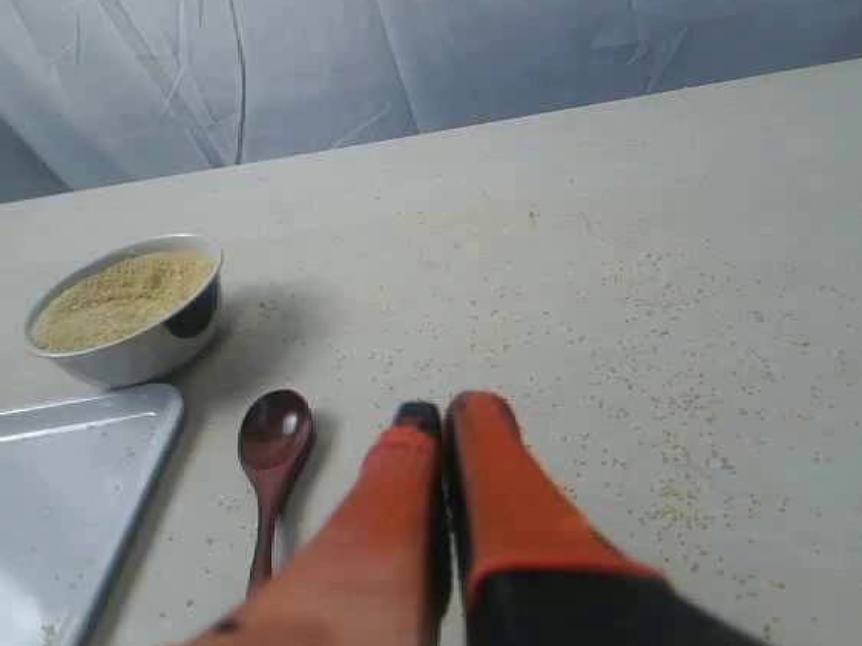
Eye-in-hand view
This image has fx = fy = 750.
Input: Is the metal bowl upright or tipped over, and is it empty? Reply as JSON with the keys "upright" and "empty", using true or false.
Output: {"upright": true, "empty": false}
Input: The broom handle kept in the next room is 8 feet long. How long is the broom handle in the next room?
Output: 8 feet
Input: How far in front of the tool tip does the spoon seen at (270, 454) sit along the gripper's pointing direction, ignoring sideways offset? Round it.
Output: 22 centimetres
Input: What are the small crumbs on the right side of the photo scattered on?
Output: The pale tabletop
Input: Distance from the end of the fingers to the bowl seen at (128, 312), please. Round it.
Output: 39 centimetres
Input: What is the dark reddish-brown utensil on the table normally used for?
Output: Scooping or stirring food
